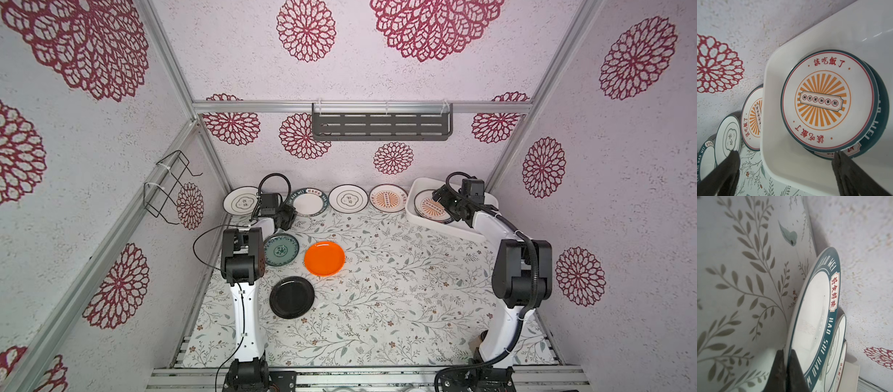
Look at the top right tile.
Q1. From the fingertips, how far forward (along the gripper axis) is the plastic bin located at [785, 169]?
A1. 0.058 m

Q2. From the fingertips, how far forward (along the gripper axis) is the sunburst plate located at [828, 100]?
A2. 0.120 m

Q3. Please state the horizontal and vertical adjustment that aligns the gripper's axis with the plastic bin located at [785, 169].
A3. left by 0.004 m, then down by 0.112 m

Q4. In this picture, the sunburst plate located at [828, 100] is left of the gripper or right?
A4. right

